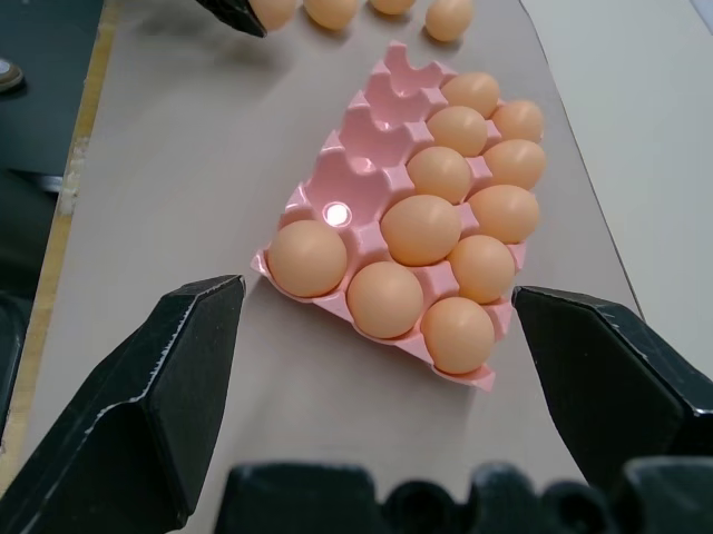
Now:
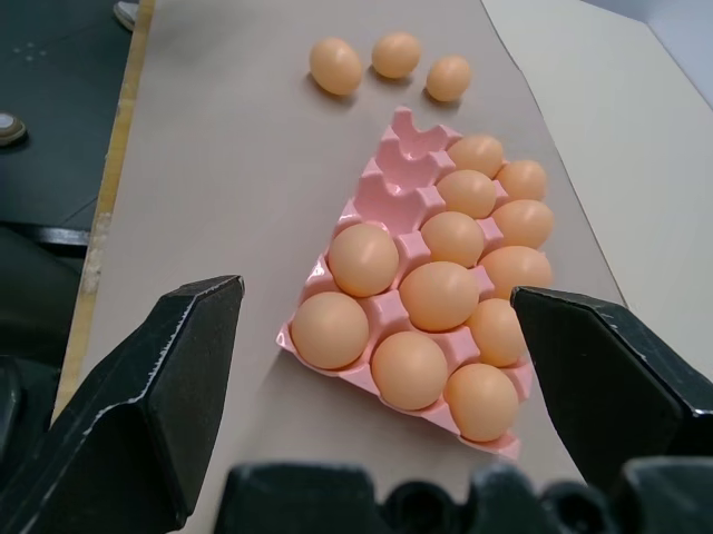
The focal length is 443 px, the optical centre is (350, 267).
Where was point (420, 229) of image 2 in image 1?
[406, 164]
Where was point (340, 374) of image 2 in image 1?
[314, 300]
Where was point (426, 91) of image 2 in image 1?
[425, 30]
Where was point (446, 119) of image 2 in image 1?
[443, 59]
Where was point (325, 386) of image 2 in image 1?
[301, 313]
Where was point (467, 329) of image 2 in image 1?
[447, 264]
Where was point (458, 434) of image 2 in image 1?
[432, 364]
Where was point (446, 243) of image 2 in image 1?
[430, 176]
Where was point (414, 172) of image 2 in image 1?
[404, 108]
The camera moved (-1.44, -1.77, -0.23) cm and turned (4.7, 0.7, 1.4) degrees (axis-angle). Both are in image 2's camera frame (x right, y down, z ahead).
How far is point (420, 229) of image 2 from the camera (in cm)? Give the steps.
Match in image 1: (406, 164)
Lens distortion: small
Without the rotation = (406, 164) rotated by (-4.7, -0.7, -1.4) degrees = (398, 201)
Shift in y = 201 − 229 = -28 px
Pixels from centre = 201 − 267 = -66 px
Depth = (focal length × move down − pixels from centre × move ahead) ÷ shift = (443 × (-1.77) − (-66) × (-0.23)) ÷ (-28) = (-784.11 − 15.18) ÷ (-28) = -799.29 ÷ (-28) = 28.5 cm
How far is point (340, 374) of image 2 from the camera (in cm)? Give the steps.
Match in image 1: (314, 300)
Lens distortion: small
Without the rotation = (314, 300) rotated by (-4.7, -0.7, -1.4) degrees = (309, 338)
Shift in y = 338 − 374 = -36 px
Pixels from centre = 338 − 267 = 71 px
Depth = (focal length × move down − pixels from centre × move ahead) ÷ shift = (443 × (-1.77) − 71 × (-0.23)) ÷ (-36) = (-784.11 − (-16.33)) ÷ (-36) = -767.78 ÷ (-36) = 21.3 cm
